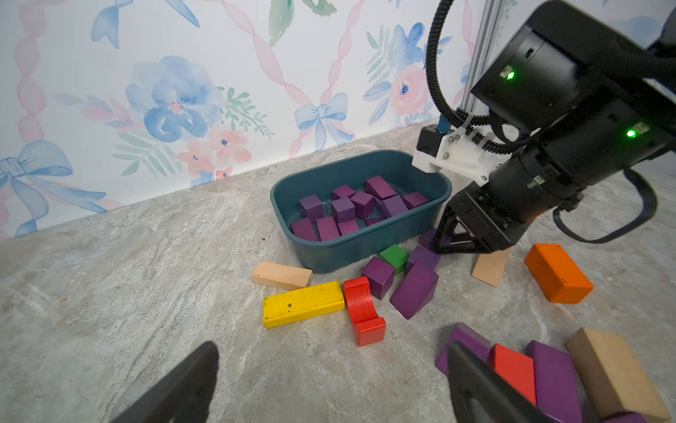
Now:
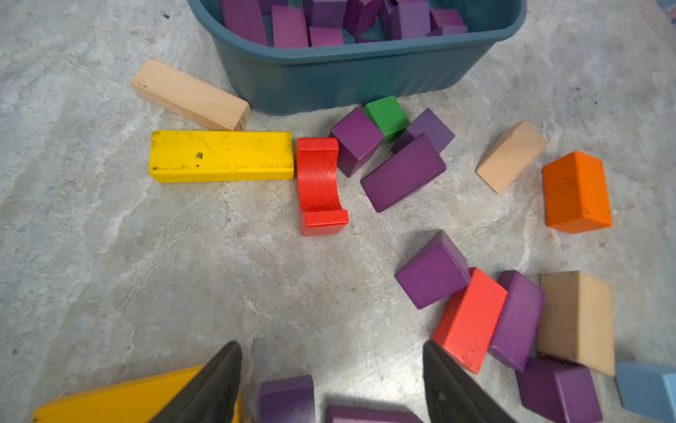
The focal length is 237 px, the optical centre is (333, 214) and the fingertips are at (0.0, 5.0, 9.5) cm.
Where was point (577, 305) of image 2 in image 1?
[597, 356]
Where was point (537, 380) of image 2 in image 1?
out of view
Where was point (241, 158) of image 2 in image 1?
[312, 301]
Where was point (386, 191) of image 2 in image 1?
[408, 302]
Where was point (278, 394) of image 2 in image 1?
out of view
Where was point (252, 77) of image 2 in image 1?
[313, 256]
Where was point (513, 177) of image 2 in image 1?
[501, 272]
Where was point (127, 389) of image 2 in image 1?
out of view
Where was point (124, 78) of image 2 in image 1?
[244, 275]
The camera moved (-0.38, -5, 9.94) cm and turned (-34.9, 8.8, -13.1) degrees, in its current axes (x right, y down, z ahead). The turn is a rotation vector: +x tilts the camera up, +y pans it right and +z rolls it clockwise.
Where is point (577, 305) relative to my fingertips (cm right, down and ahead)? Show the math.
Same point in image 1: (597, 356)
Lens distortion: small
Without the rotation = (597, 356) rotated by (34.9, -8.8, 13.1) degrees = (479, 228)
Parallax in x = 479 - 577 = -98 px
Pixels from centre = 479 - 333 = 146 px
Depth = (focal length * move right - pixels from centre * move ahead) / parallax = (237 * (-0.38) - 146 * 9.94) / (-98) = (-90.06 - 1451.24) / (-98) = -1541.3 / (-98) = 15.7 cm
Right of the camera: about 16.2 cm
Down from the camera: about 5.6 cm
From the fingertips = (right, down, depth) - fingertips = (16.2, 5.6, 15.7) - (0.0, 5.0, 9.5) = (16.2, 0.6, 6.2) cm
Would the fingertips close on that exact spot? no
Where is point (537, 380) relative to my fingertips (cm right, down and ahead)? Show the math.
Same point in image 1: out of view, so can't triangulate
Depth: about 15.8 cm
Right of the camera: about 13.7 cm
Down from the camera: about 10.4 cm
From the fingertips = (right, down, depth) - fingertips = (13.7, 10.4, 15.8) - (0.0, 5.0, 9.5) = (13.7, 5.4, 6.3) cm
Would the fingertips close on that exact spot? no
